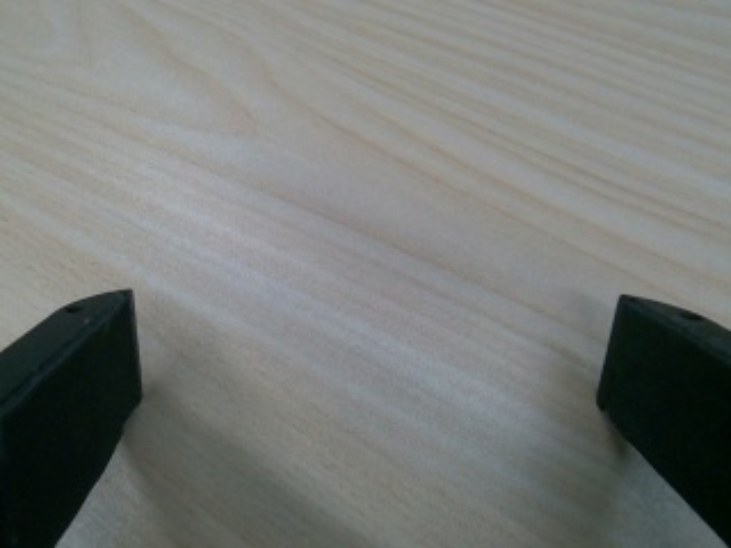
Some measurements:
[request] What's the depth to the surface at (x=505, y=462) (m)?
[reply] 0.096 meters
[request] Give the depth of the surface at (x=439, y=352) relative to the camera. I need it in m.
[reply] 0.105 meters
[request] From where this photo was taken, how far away is the surface at (x=670, y=373) (m)?
[reply] 0.075 meters
[request] Now find how far the surface at (x=439, y=352) is from the surface at (x=505, y=462). I need it in m.
[reply] 0.024 meters
